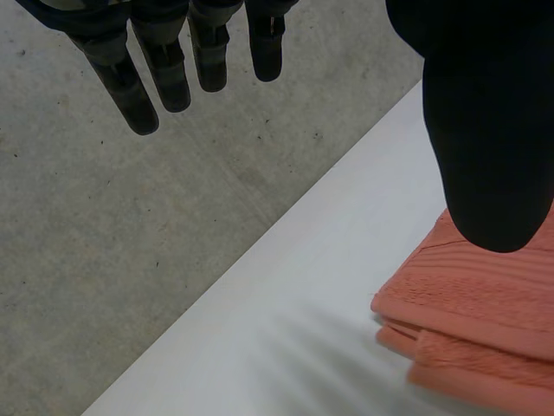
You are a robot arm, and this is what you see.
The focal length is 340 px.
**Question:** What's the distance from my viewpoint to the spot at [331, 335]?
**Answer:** 31.3 cm

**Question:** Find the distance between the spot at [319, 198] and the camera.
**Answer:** 64.1 cm

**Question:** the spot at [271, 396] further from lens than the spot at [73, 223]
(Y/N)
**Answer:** N

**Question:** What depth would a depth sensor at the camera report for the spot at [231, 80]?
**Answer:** 66.7 cm

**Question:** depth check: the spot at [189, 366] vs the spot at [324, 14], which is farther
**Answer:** The spot at [324, 14]

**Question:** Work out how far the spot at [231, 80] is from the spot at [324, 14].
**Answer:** 28.1 cm

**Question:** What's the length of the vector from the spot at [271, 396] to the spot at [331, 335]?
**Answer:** 7.6 cm

